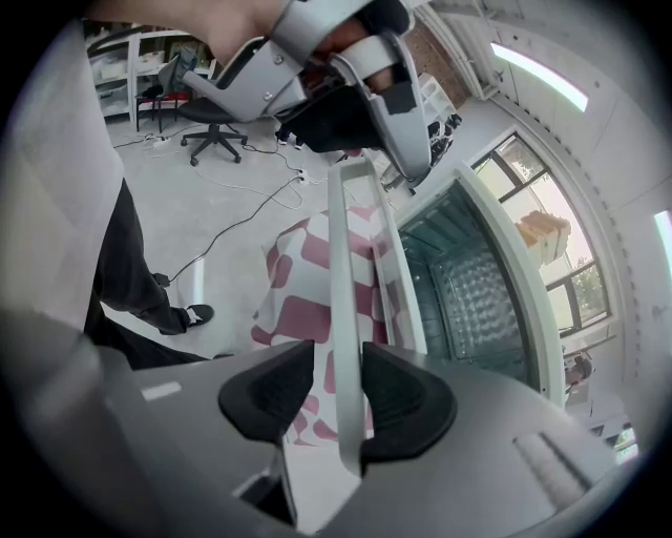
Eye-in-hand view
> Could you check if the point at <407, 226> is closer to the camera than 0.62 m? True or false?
True
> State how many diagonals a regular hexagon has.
A regular hexagon has nine diagonals.
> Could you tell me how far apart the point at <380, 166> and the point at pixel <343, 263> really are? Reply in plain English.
roughly 3.254 m
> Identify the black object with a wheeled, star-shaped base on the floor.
It is a swivel office chair.
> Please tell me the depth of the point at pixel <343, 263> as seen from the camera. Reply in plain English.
Roughly 0.114 m.
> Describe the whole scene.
A gripper with black fingers is positioned at the edge of an open, pale-framed appliance door, with a pink-and-white patterned cloth beside it. A person in dark trousers stands to the left, and another gripper-like device is held by a hand at the top. The room has a light grey floor with cables running across it, shelves at the back, and a large window on the right.
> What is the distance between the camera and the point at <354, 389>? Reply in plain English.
Depth: 0.086 m.
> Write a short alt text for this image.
A fisheye view of black gripper fingers around the pale edge of an open appliance door in a bright workshop-like room.
